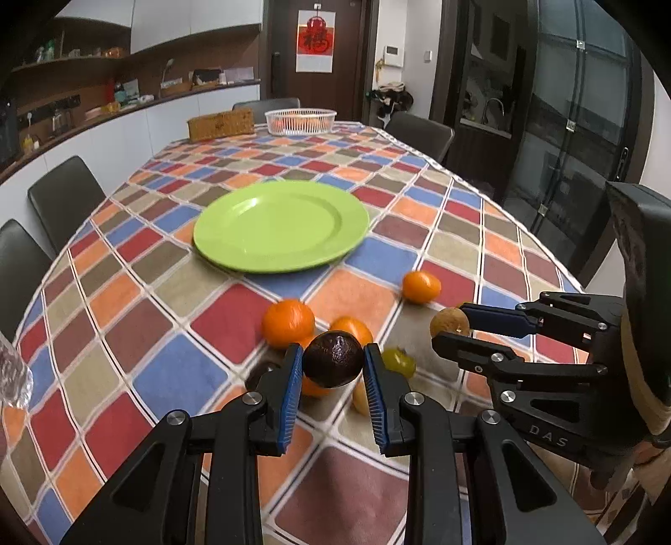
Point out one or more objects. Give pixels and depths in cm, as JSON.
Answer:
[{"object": "dark purple round fruit", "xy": [334, 359], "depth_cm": 11.0}]

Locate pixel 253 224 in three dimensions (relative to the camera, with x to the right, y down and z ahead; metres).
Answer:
(-0.103, -0.078, 0.316)

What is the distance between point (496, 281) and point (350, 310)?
0.624 feet

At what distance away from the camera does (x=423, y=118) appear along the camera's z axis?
691 millimetres

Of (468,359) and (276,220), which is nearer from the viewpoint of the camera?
(468,359)

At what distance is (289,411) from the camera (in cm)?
8.1

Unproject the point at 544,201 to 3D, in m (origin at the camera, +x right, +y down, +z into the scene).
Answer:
(1.101, -0.433, 0.955)

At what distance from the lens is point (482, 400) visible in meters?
0.165

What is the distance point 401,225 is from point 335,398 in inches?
10.02

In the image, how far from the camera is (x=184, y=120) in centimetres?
138.0

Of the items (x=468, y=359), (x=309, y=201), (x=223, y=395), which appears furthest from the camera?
(x=309, y=201)

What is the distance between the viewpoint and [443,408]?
0.072 metres

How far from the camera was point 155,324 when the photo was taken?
0.199 meters

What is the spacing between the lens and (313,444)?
5.62 inches

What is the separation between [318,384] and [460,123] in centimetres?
225.7

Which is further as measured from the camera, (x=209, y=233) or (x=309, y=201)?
(x=309, y=201)

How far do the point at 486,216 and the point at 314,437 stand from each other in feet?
1.472

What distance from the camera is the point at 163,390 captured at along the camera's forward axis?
6.12 inches
